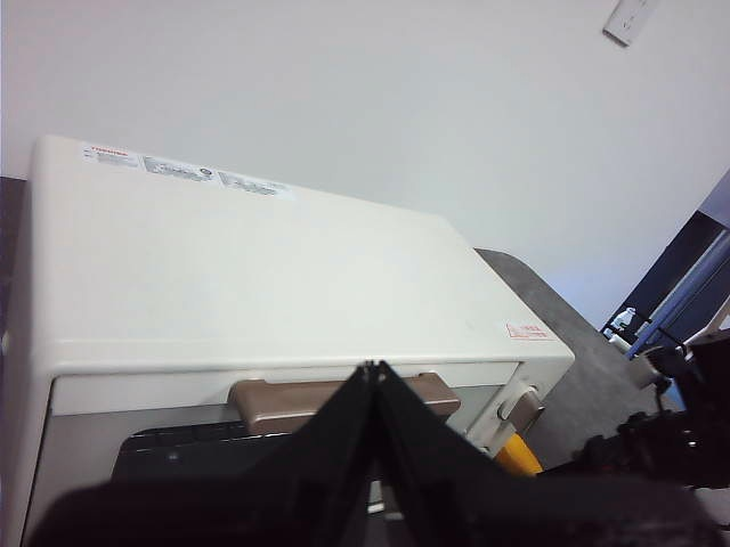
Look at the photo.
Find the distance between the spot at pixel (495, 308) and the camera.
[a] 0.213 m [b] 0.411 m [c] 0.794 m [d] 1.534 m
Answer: b
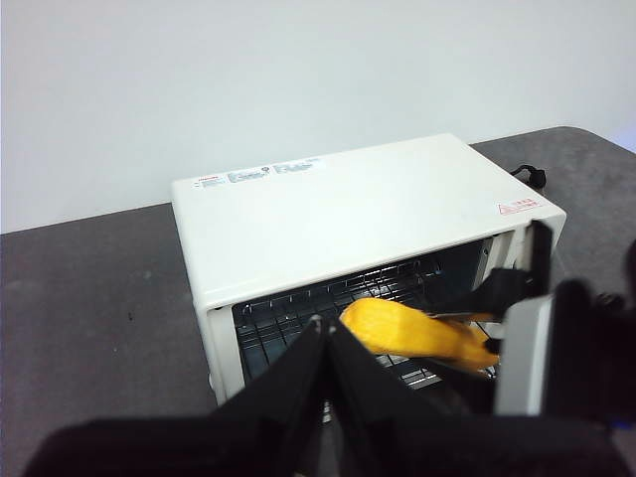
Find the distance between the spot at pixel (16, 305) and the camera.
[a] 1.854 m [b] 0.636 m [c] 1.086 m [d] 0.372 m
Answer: b
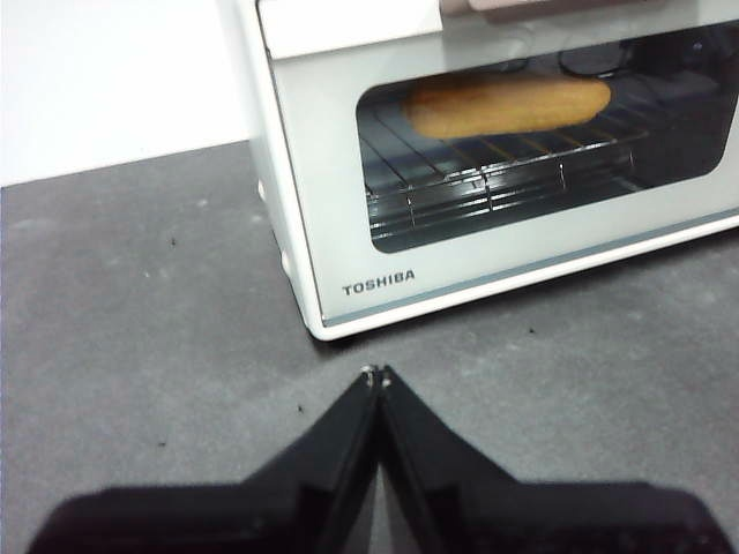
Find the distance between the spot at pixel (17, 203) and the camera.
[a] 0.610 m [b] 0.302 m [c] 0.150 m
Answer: a
